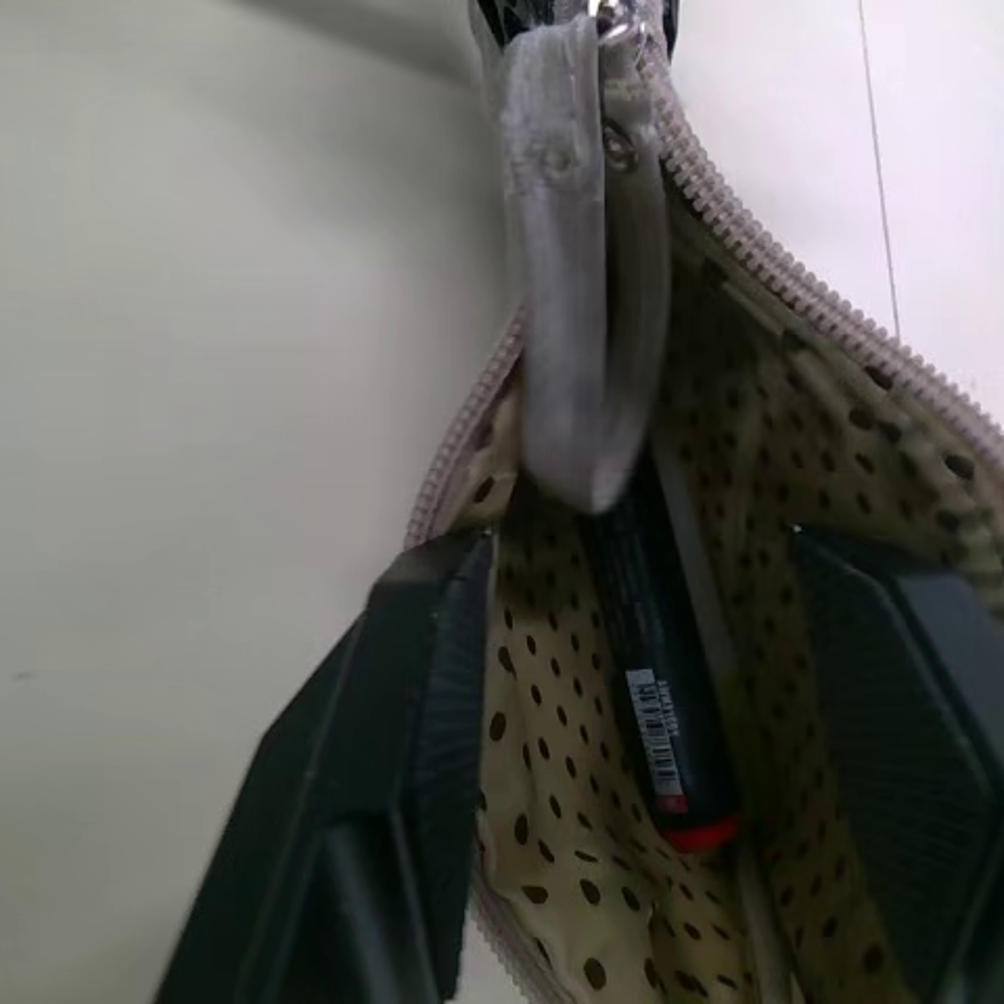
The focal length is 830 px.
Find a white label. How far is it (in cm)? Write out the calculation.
Location: (651, 701)
Edge pixels: (644, 669), (675, 795)
Size in the image = sqrt((675 - 644)**2 + (795 - 669)**2) = 130 px
Physical size ~ 2.2 cm
Depth = focal length * physical size / size in the image = 830 * 2.2 / 130 = 14.0 cm
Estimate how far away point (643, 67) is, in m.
0.09
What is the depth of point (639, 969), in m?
0.12
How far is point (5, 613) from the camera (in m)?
0.12
